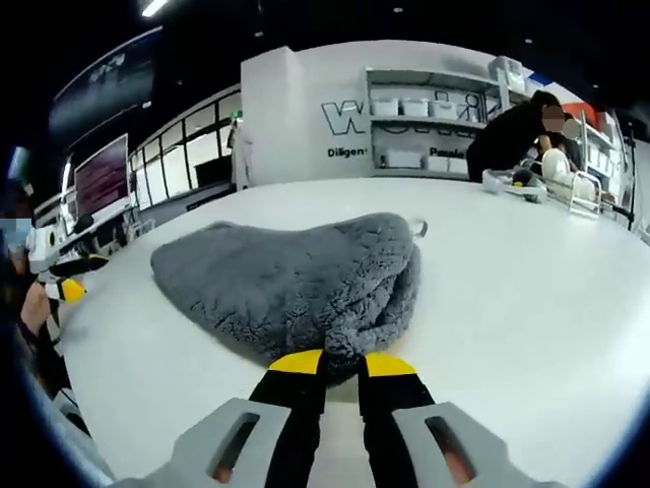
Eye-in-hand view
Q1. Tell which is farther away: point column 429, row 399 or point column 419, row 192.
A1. point column 419, row 192

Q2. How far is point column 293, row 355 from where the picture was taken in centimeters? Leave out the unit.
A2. 9.7

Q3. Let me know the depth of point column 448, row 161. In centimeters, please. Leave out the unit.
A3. 198.9

